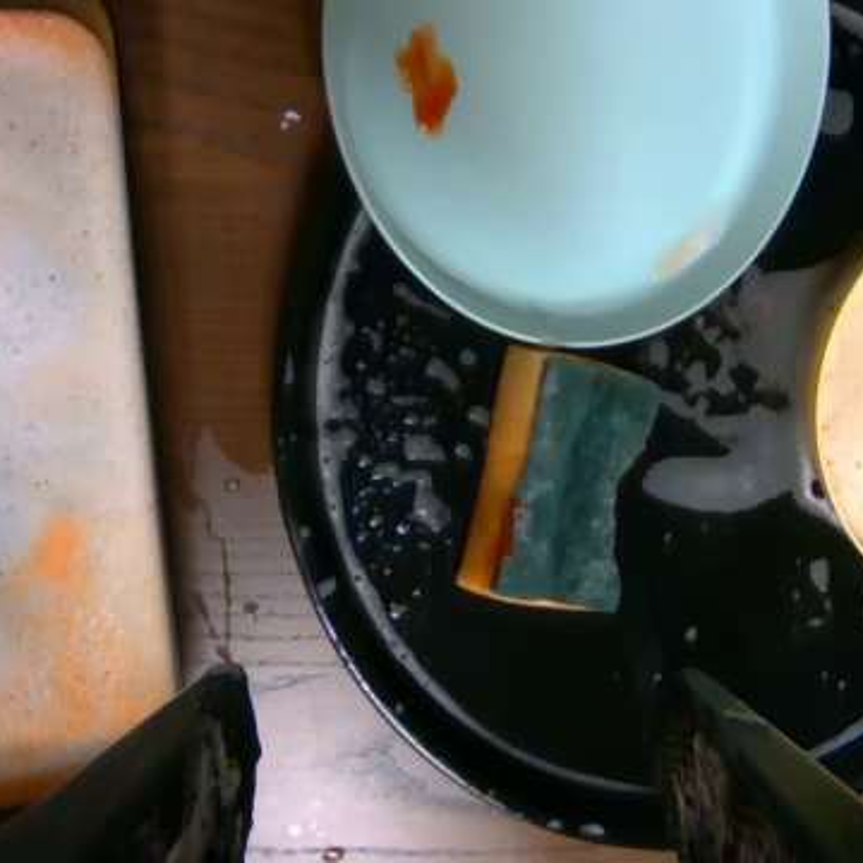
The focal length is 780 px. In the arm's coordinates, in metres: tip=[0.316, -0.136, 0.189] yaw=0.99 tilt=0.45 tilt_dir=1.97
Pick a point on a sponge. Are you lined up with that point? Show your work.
Sponge: at (576, 408)
Going straight down, the gripper lands at: (318, 482)
Error right in the image ≈ 0.089 m
Error up in the image ≈ 0.026 m
Image right, in the arm's axes = (cos(yaw), sin(yaw)) = (cos(0.99), sin(0.99)) = (0.549, 0.836)
Image up, in the arm's axes = (-sin(yaw), cos(yaw)) = (-0.836, 0.549)
Move = error right × image right + error up × image up = 0.089 × (0.549, 0.836) + 0.026 × (-0.836, 0.549) = (0.027, 0.089) m
Target = tip + move = (0.316, -0.136) + (0.027, 0.089) = (0.343, -0.047) m
Distance to move = √(0.027² + 0.089²) = 0.093 m
Lined up (within 0.02 m)? 0.093 ≥ 0.02, so no
